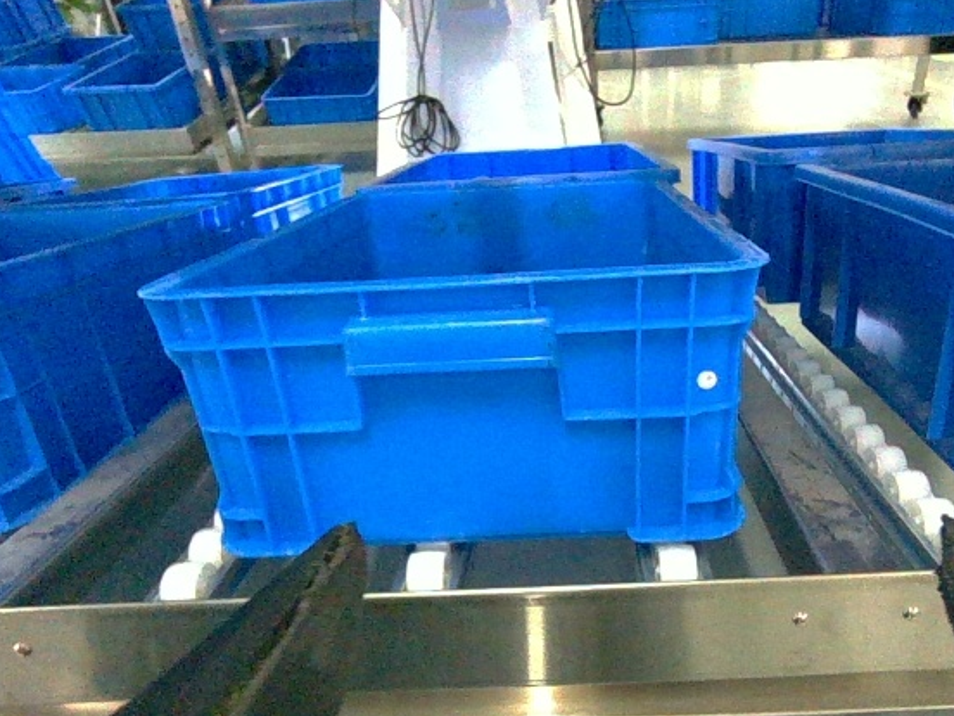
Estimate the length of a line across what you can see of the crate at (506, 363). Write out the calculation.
Real size ~ 29.3 cm
Endpoints: (185, 376), (739, 355)
Apparent size = sqrt((739 - 185)**2 + (376 - 355)**2) = 554 px
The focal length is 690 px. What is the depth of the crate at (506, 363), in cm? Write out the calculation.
Depth = focal length * real size / apparent size = 690 * 29.3 / 554 = 36.5 cm
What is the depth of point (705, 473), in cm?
39.1
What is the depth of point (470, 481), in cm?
39.2
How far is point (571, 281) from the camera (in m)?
0.334
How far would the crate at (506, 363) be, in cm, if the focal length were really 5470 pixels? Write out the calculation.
Depth = focal length * real size / apparent size = 5470 * 29.3 / 554 = 289.3 cm
